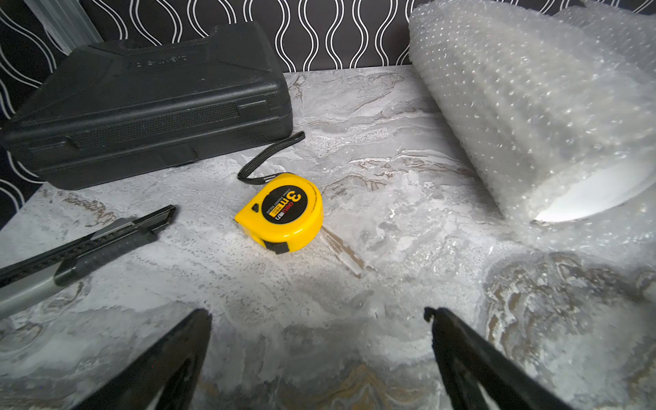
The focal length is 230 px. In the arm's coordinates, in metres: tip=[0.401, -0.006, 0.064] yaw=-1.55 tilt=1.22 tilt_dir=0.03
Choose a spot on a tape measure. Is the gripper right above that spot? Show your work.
Tape measure: pixel (280, 213)
Spot straight below the gripper: (326, 355)
Error right in the image: about -0.031 m
Error up in the image: about 0.075 m
Image right, in the arm's axes = (cos(yaw), sin(yaw)) = (cos(-1.55), sin(-1.55)) = (0.021, -1.000)
Image up, in the arm's axes = (-sin(yaw), cos(yaw)) = (1.000, 0.021)
Move = error right * image right + error up * image up = -0.031 * (0.021, -1.000) + 0.075 * (1.000, 0.021) = (0.074, 0.033) m
Target = tip + move = (0.401, -0.006) + (0.074, 0.033) = (0.475, 0.027) m
Length of the move = sqrt(0.074^2 + 0.033^2) = 0.081 m
Lined up (within 0.02 m)? 0.081 >= 0.02, so no
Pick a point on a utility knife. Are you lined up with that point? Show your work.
Utility knife: pixel (88, 245)
Spot straight below the gripper: (326, 355)
Error right in the image: about -0.183 m
Error up in the image: about 0.067 m
Image right, in the arm's axes = (cos(yaw), sin(yaw)) = (cos(-1.55), sin(-1.55)) = (0.021, -1.000)
Image up, in the arm's axes = (-sin(yaw), cos(yaw)) = (1.000, 0.021)
Move = error right * image right + error up * image up = -0.183 * (0.021, -1.000) + 0.067 * (1.000, 0.021) = (0.063, 0.184) m
Target = tip + move = (0.401, -0.006) + (0.063, 0.184) = (0.464, 0.178) m
Length of the move = sqrt(0.063^2 + 0.184^2) = 0.194 m
Lined up (within 0.02 m)? 0.194 >= 0.02, so no
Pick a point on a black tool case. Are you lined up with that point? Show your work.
Black tool case: pixel (149, 99)
Spot straight below the gripper: (326, 355)
Error right in the image: about -0.160 m
Error up in the image: about 0.177 m
Image right, in the arm's axes = (cos(yaw), sin(yaw)) = (cos(-1.55), sin(-1.55)) = (0.021, -1.000)
Image up, in the arm's axes = (-sin(yaw), cos(yaw)) = (1.000, 0.021)
Move = error right * image right + error up * image up = -0.160 * (0.021, -1.000) + 0.177 * (1.000, 0.021) = (0.174, 0.164) m
Target = tip + move = (0.401, -0.006) + (0.174, 0.164) = (0.575, 0.158) m
Length of the move = sqrt(0.174^2 + 0.164^2) = 0.239 m
Lined up (within 0.02 m)? 0.239 >= 0.02, so no
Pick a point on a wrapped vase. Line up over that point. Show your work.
Wrapped vase: pixel (596, 198)
Spot straight below the gripper: (326, 355)
Error right in the image: about 0.186 m
Error up in the image: about 0.077 m
Image right, in the arm's axes = (cos(yaw), sin(yaw)) = (cos(-1.55), sin(-1.55)) = (0.021, -1.000)
Image up, in the arm's axes = (-sin(yaw), cos(yaw)) = (1.000, 0.021)
Move = error right * image right + error up * image up = 0.186 * (0.021, -1.000) + 0.077 * (1.000, 0.021) = (0.081, -0.184) m
Target = tip + move = (0.401, -0.006) + (0.081, -0.184) = (0.482, -0.190) m
Length of the move = sqrt(0.081^2 + (-0.184)^2) = 0.201 m
Already lined up (within 0.02 m)? 0.201 >= 0.02, so no
